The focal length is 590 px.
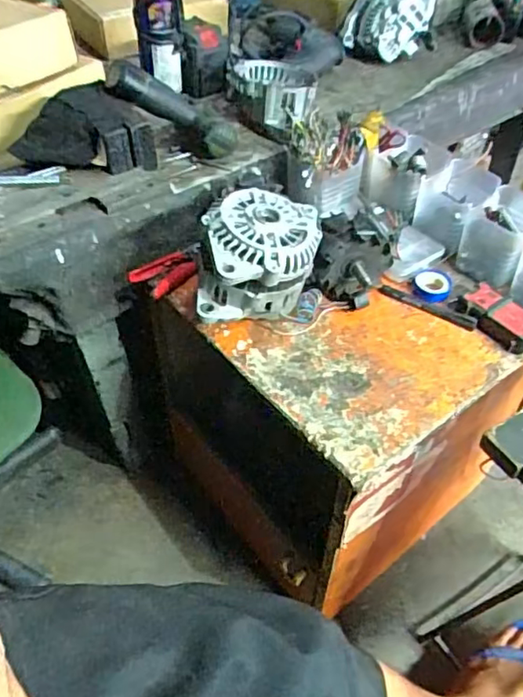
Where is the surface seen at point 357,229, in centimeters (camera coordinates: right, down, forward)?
(12.3, -15.2, 74.0)

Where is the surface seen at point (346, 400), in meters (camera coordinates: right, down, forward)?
(0.099, 0.060, 0.682)

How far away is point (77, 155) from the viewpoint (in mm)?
788

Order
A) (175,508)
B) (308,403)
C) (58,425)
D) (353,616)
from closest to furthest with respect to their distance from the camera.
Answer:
(308,403), (353,616), (175,508), (58,425)

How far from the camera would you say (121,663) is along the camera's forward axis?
0.403m

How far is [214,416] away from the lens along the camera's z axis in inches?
40.83

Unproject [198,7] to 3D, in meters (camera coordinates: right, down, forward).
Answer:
(-0.128, -0.696, 1.194)

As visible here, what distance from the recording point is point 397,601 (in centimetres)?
101.1

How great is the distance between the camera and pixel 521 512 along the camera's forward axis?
3.648ft

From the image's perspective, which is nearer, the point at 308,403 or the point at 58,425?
the point at 308,403

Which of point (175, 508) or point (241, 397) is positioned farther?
point (175, 508)

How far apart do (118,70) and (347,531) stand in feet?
2.207

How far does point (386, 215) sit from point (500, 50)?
0.626 metres

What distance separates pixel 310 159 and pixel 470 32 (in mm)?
678

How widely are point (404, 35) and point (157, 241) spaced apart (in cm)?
68.8

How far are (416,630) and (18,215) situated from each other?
88.0 centimetres

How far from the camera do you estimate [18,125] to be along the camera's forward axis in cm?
83.4

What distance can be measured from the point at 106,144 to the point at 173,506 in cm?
65.7

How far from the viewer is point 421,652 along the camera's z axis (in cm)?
95.5

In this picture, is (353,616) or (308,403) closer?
(308,403)

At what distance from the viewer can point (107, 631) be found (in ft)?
1.376

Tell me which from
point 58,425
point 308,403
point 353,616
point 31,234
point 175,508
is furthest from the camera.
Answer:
point 58,425

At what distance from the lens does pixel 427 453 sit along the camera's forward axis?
0.726 meters
